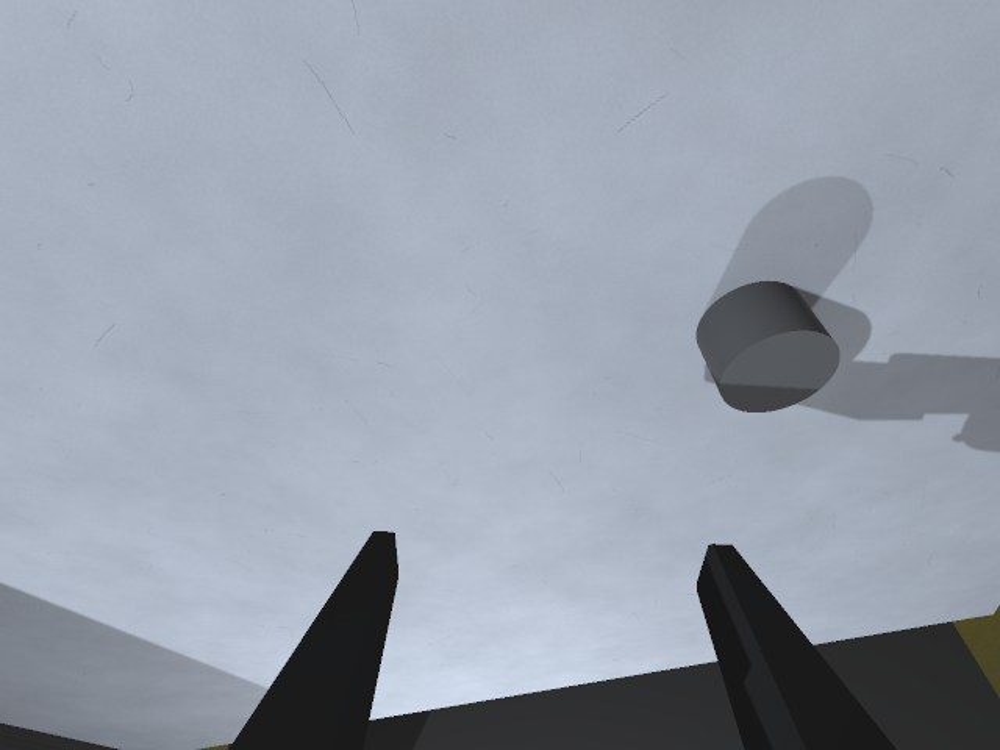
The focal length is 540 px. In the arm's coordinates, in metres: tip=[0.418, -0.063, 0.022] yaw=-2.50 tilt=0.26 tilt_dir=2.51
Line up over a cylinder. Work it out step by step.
Cylinder: at (766, 347)
Spot straight below the gripper: (515, 274)
Error right in the picture ≈ 0.076 m
Error up in the picture ≈ -0.010 m
Picture right, in the arm's axes = (cos(yaw), sin(yaw)) = (cos(-2.50), sin(-2.50)) = (-0.801, -0.598)
Picture up, in the arm's axes = (-sin(yaw), cos(yaw)) = (0.598, -0.801)
Move = error right × picture right + error up × picture up = 0.076 × (-0.801, -0.598) + (-0.010) × (0.598, -0.801) = (-0.067, -0.037) m
Goal = tip + move = (0.418, -0.063) + (-0.067, -0.037) = (0.351, -0.100) m
Distance to move = √((-0.067)² + (-0.037)²) = 0.077 m
Lined up before moving (within 0.02 m)? 0.077 ≥ 0.02, so no
